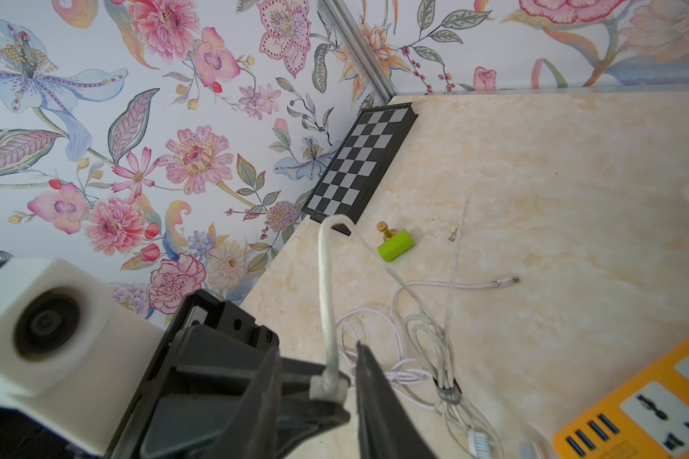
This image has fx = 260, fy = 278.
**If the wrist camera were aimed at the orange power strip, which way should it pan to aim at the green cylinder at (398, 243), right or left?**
Left

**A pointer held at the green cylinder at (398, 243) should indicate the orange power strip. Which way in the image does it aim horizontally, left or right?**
Right

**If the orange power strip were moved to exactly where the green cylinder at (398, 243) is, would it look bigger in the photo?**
No

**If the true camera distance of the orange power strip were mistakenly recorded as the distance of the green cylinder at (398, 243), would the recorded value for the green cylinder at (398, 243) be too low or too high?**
Too low

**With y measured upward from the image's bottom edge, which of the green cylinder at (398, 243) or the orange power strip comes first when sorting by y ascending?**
The orange power strip

